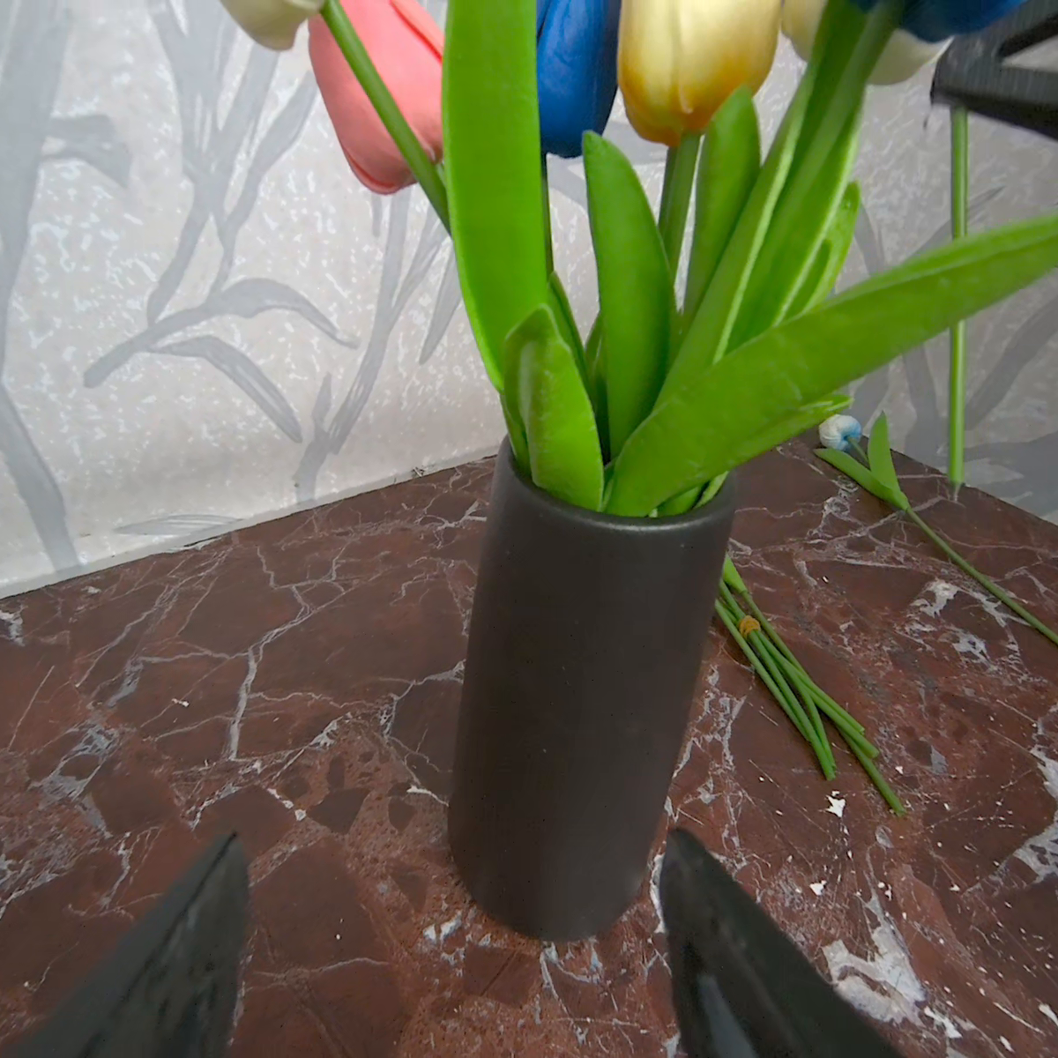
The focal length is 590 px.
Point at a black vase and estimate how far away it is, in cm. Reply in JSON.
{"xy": [592, 600], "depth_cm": 17.1}
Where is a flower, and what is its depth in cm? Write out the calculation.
Position in the image: (698, 49)
Endpoints: (618, 73), (768, 73)
Span in pixels = 768 − 618 = 150 px
Real span ≈ 3.2 cm
Depth = focal length × real span ÷ span in pixels = 590 × 3.2 ÷ 150 = 12.6 cm
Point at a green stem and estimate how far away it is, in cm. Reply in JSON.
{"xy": [910, 512], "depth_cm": 53.4}
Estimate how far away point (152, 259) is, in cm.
42.9
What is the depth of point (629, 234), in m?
0.15
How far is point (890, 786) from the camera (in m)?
0.33
